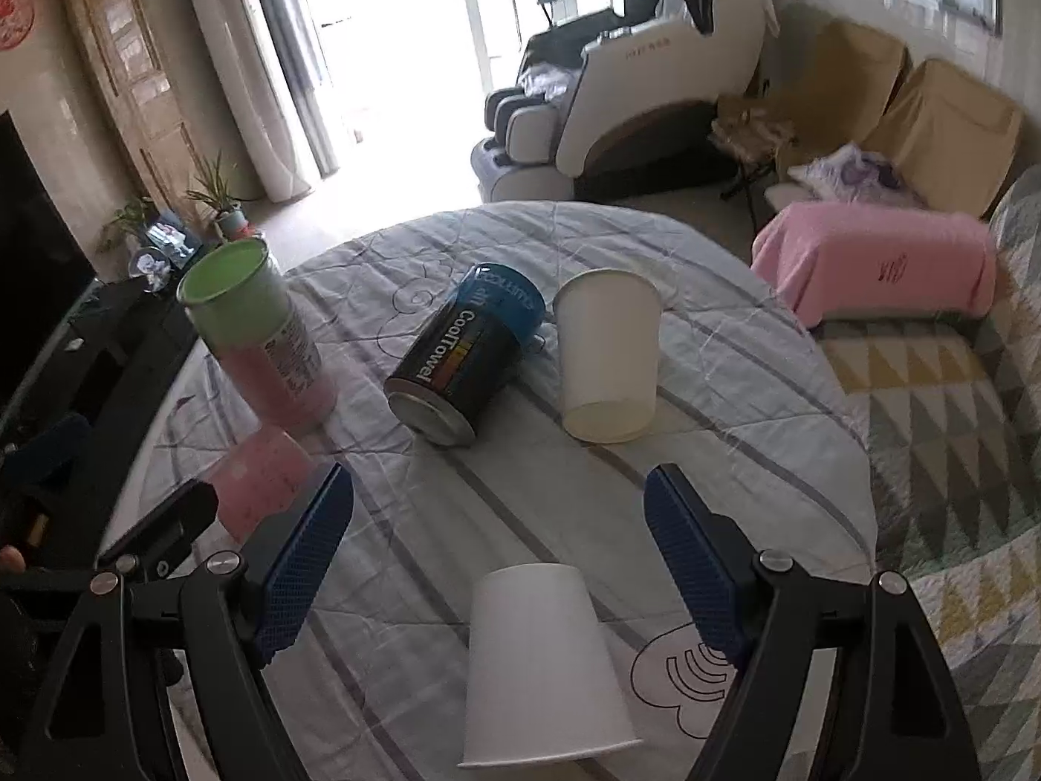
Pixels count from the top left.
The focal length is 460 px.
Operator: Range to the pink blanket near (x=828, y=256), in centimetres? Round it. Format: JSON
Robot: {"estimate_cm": 60}
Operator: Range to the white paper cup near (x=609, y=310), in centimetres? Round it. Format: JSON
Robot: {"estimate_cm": 26}
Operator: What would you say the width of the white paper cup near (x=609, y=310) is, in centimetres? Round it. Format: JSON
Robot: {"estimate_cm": 6}
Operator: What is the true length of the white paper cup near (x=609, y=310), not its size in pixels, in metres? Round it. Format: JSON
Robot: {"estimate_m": 0.10}
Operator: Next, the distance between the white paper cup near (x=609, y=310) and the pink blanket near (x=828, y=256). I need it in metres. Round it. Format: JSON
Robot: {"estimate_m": 0.61}
